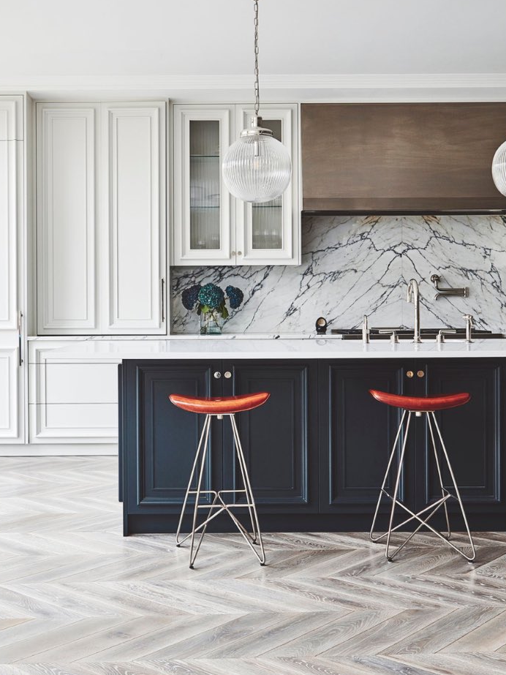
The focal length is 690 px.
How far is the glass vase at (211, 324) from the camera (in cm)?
539.1
